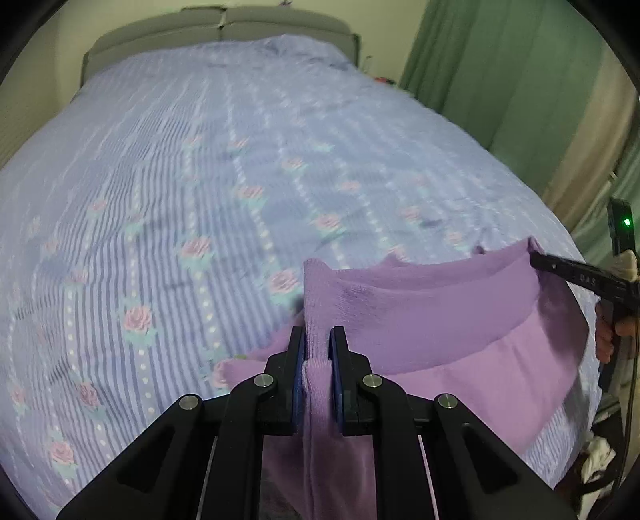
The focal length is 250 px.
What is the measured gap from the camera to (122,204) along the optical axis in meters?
0.160

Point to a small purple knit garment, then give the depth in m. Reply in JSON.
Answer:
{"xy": [440, 320], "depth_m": 0.154}

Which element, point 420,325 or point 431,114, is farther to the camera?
point 431,114

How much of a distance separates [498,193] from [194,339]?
507mm

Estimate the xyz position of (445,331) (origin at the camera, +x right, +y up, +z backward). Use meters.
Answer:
(0.089, -0.041, -0.149)

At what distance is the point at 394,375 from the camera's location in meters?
0.127

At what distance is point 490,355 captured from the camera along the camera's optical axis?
0.475 feet

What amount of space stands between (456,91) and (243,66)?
1.383 m

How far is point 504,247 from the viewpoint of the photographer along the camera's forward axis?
0.253m

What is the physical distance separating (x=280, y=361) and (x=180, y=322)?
0.075 metres

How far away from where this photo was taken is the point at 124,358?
102 millimetres

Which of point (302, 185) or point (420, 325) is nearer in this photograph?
point (420, 325)

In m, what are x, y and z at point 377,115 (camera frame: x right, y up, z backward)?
(0.122, 0.310, -0.406)

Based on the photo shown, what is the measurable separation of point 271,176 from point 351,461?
0.222 m

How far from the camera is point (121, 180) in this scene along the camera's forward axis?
6.95 inches

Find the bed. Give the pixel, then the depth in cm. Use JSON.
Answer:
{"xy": [200, 180], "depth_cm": 19.2}

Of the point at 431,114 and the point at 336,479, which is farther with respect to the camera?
the point at 431,114

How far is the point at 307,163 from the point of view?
0.237 m

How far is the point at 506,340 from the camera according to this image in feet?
0.509
